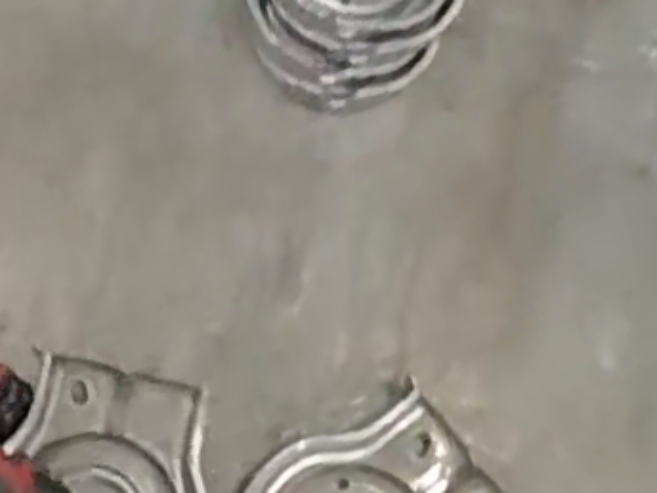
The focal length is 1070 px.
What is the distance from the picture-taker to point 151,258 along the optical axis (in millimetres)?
538

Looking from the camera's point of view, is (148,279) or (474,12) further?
(474,12)

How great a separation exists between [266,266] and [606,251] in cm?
17.2

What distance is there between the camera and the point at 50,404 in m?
0.484

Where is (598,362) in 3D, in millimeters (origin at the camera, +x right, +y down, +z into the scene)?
(127, 55, 557)

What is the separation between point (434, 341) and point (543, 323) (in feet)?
0.181

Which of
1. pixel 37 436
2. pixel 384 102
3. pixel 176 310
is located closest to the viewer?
pixel 37 436

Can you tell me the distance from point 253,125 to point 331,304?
4.15 inches

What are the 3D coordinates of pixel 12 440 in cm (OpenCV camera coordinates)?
(-14.2, 8.8, 47.1)

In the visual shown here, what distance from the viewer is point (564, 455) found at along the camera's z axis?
21.31 inches

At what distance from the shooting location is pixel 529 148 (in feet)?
1.960

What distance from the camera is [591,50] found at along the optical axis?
623 millimetres

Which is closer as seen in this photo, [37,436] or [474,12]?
[37,436]

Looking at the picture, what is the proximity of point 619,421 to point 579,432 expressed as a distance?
0.065ft

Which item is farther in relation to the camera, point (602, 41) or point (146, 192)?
point (602, 41)

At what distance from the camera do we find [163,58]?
1.923ft

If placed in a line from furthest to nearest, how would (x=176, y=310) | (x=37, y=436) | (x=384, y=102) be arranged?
(x=384, y=102)
(x=176, y=310)
(x=37, y=436)

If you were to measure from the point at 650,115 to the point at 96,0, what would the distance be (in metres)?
0.309

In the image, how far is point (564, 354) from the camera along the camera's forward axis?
55.9 centimetres

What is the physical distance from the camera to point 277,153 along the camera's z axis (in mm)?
577

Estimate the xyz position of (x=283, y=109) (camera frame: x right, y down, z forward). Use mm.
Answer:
(-25, -74, 580)

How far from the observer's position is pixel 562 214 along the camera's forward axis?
586mm

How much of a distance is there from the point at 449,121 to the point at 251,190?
116mm
